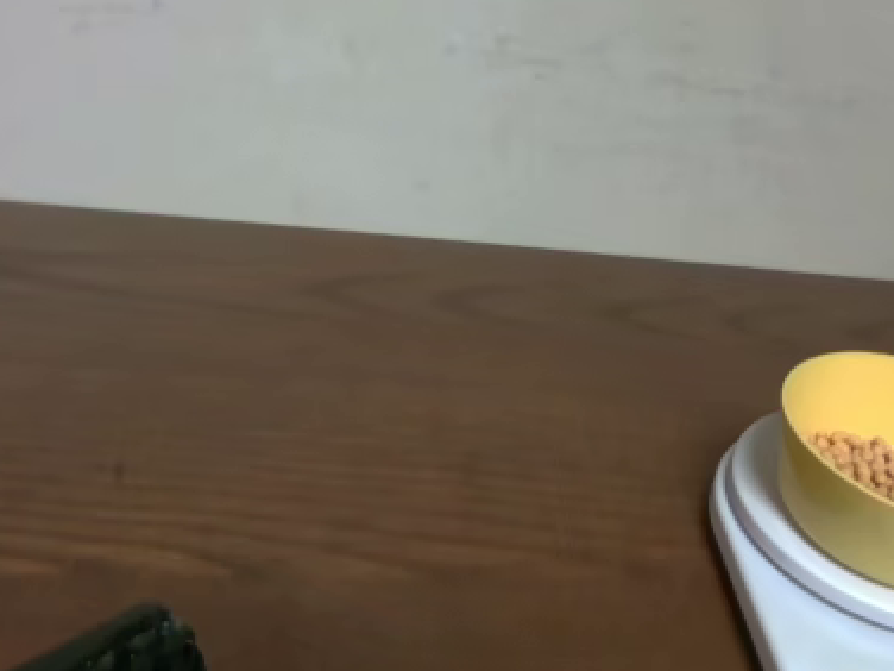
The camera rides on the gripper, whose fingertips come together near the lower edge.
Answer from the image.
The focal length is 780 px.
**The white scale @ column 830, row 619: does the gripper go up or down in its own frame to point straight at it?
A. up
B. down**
B. down

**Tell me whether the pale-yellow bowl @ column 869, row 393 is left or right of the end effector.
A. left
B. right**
B. right

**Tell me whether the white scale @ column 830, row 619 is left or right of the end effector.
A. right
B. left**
A. right

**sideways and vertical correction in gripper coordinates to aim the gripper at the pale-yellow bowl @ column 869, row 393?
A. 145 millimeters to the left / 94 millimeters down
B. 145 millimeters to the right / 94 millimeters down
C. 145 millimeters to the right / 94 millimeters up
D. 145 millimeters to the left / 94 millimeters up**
B. 145 millimeters to the right / 94 millimeters down

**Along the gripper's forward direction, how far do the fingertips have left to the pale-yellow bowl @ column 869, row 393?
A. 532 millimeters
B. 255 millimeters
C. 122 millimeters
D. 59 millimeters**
B. 255 millimeters

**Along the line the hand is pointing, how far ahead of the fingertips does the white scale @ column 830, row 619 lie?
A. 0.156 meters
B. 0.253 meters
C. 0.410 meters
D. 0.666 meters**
A. 0.156 meters

